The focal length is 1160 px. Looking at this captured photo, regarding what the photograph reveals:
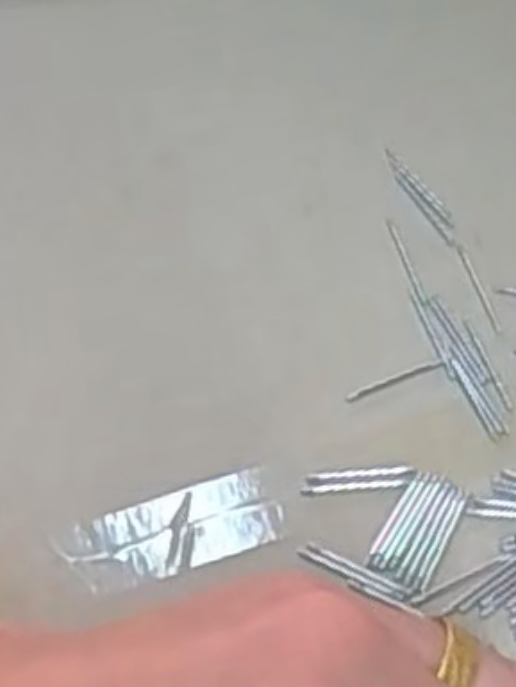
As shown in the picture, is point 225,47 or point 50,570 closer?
point 50,570

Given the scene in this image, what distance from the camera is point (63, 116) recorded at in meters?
0.315

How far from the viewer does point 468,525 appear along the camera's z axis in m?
0.268

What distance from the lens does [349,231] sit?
29.6cm

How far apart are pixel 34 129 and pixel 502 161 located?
128 mm

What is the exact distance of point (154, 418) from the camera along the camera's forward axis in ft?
0.925

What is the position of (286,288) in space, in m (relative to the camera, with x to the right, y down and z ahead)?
(0.007, -0.014, 0.294)

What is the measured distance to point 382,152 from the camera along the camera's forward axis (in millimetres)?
305

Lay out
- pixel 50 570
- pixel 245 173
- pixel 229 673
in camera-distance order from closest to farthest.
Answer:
pixel 229 673, pixel 50 570, pixel 245 173

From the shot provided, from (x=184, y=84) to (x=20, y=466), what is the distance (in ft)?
0.373

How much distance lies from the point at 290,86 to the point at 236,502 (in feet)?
0.377

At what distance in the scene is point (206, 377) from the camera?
11.23 inches

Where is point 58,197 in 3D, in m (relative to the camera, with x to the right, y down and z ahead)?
(-0.054, -0.040, 0.310)

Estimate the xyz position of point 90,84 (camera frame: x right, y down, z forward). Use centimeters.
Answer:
(-4.7, -7.3, 31.8)

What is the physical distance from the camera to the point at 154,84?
319 millimetres

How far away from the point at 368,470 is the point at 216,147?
0.318ft

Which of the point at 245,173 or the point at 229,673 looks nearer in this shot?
the point at 229,673

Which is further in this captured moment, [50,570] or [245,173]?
[245,173]

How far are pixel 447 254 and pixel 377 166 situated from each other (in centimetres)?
3.1

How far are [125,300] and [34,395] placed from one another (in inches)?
1.28

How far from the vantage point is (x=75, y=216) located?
30.8 cm

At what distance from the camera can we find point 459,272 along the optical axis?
0.959 ft

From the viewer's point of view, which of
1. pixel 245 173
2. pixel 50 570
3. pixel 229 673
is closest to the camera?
pixel 229 673
